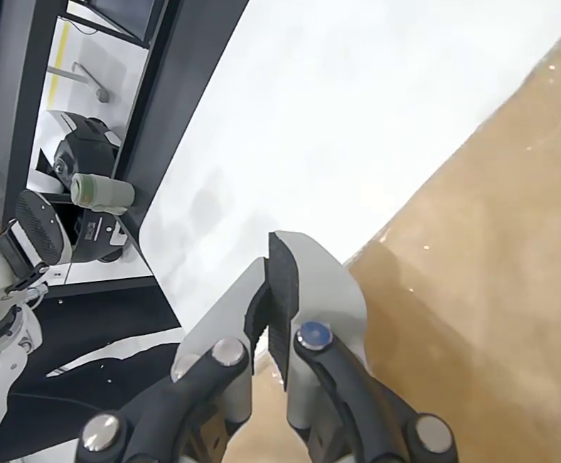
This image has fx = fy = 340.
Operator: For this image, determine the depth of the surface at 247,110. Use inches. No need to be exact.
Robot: 15in.
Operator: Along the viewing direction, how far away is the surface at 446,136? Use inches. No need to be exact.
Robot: 10in.
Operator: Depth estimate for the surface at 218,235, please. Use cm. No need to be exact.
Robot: 42cm.
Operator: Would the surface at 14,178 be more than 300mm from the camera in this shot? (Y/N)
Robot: Y.
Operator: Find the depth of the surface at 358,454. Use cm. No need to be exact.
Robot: 6cm.
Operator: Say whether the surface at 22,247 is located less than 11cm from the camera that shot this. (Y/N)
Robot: N.
